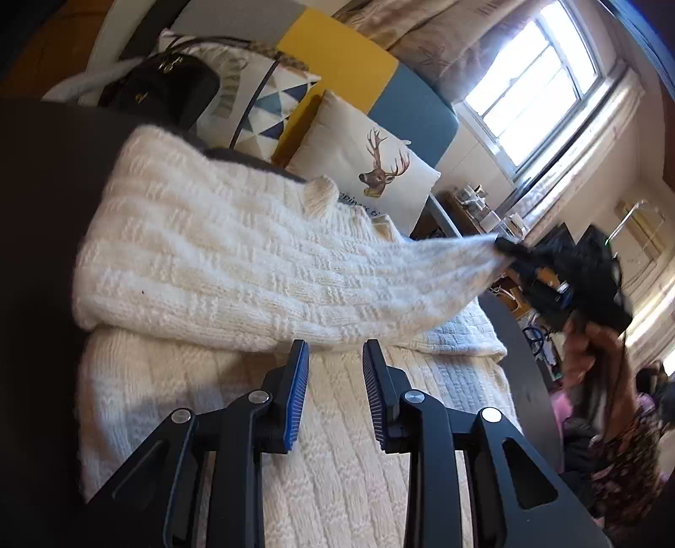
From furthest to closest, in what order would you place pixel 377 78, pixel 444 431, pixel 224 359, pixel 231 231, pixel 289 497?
pixel 377 78
pixel 231 231
pixel 224 359
pixel 289 497
pixel 444 431

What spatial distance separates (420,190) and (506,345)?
23.66 inches

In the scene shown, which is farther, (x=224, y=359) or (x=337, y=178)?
(x=337, y=178)

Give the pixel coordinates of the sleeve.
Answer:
(443,261)

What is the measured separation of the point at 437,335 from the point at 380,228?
153 millimetres

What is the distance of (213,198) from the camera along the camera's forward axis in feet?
0.584

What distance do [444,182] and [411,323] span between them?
53.59 inches

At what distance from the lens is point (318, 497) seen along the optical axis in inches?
3.97

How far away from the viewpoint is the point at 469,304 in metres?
0.383

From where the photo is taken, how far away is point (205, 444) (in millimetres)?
63

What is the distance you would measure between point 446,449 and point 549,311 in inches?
11.07

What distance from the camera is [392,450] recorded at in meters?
0.069

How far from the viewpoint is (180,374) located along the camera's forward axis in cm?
10.9

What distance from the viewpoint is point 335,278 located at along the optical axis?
0.217m

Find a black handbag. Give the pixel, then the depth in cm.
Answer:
(165, 89), 37.5 cm

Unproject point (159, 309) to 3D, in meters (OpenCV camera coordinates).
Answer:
(-0.087, 0.014, 0.109)

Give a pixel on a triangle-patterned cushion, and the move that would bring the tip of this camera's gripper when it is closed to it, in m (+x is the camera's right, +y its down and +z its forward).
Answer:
(262, 110), offset (-0.183, -0.476, 0.418)

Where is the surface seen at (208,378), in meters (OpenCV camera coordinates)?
(-0.064, 0.050, 0.116)

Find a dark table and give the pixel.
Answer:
(38,219)

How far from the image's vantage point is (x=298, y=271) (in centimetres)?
19.8

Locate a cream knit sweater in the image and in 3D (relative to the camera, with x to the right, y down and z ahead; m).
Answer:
(236, 270), at (-0.062, -0.007, 0.159)

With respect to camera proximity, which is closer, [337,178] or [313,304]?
[313,304]

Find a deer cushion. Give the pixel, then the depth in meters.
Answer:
(371, 165), 0.721 meters
